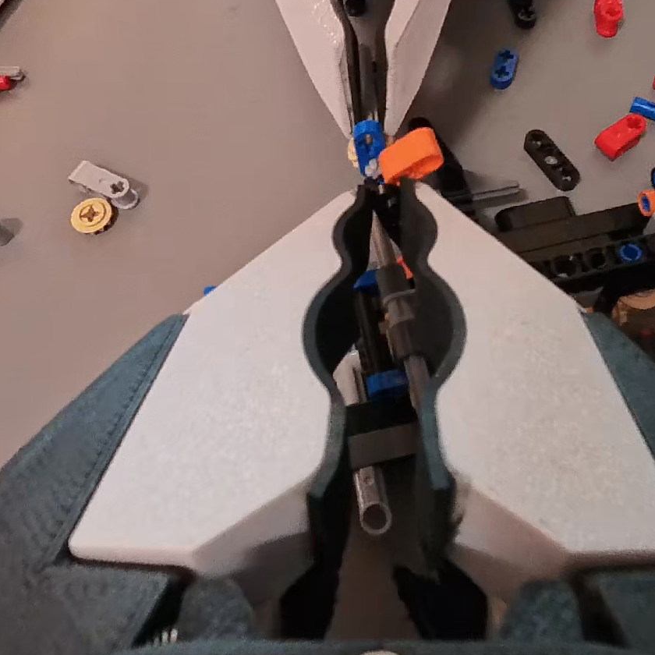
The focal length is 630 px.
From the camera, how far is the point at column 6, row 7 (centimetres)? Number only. 24.8
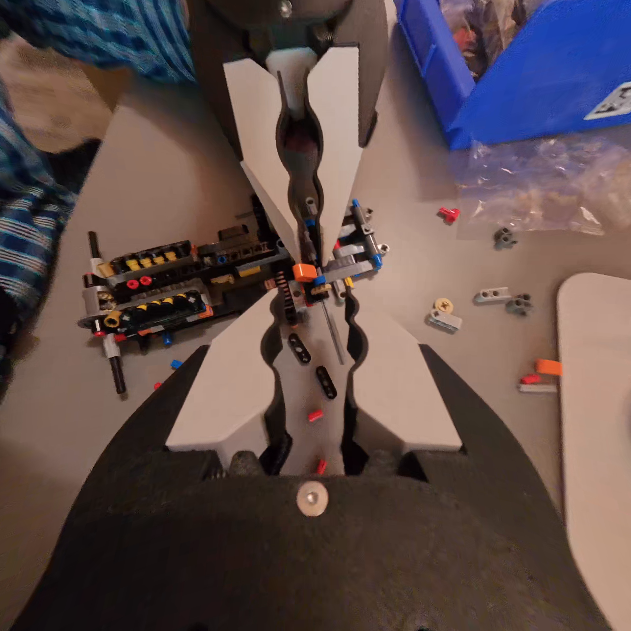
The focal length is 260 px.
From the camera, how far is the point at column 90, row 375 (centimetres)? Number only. 18.2
